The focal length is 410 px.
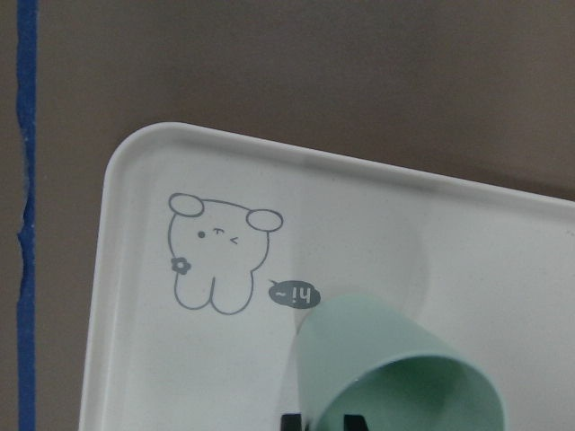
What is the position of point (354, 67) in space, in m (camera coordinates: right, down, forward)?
(0.033, -0.073, 0.206)

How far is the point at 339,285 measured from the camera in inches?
8.98

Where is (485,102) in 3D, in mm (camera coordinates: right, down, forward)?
(101, -57, 210)

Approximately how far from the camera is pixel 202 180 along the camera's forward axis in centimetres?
21.4

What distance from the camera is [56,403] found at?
9.71 inches

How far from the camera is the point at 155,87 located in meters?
0.208

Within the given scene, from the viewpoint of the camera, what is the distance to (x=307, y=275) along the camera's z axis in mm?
227

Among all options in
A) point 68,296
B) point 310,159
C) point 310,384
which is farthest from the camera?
point 68,296

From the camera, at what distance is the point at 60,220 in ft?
0.729

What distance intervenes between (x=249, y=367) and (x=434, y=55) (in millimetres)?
195

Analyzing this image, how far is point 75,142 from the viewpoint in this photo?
0.213 metres

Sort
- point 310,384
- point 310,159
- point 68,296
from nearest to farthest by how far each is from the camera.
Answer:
point 310,384
point 310,159
point 68,296

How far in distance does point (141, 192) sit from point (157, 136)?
0.102ft

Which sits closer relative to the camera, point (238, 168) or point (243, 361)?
point (238, 168)

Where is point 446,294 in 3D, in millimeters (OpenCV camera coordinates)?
(88, 44, 229)

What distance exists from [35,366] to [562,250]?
305mm

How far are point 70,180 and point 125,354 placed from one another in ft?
0.333

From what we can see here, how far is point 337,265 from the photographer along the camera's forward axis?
0.225 metres

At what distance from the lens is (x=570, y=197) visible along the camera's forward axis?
0.727ft

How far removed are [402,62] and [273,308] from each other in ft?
0.478

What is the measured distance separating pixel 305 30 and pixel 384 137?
0.066 metres

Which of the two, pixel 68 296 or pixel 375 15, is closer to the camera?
pixel 375 15
